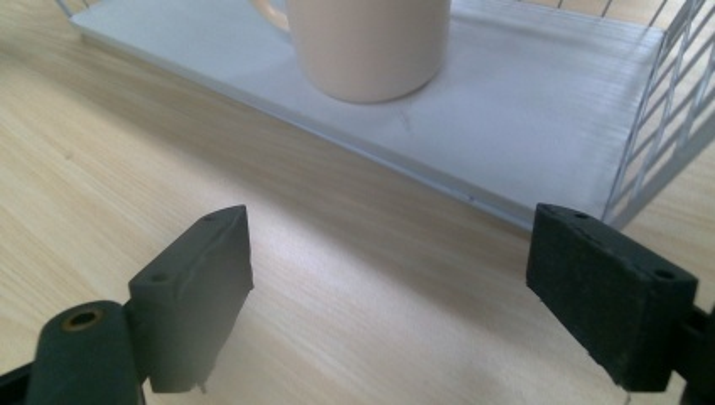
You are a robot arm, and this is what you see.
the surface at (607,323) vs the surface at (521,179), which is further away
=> The surface at (521,179)
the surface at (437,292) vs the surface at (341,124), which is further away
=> The surface at (341,124)
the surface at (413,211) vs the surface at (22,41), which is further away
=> The surface at (22,41)
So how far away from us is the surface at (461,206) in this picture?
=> 0.174 m
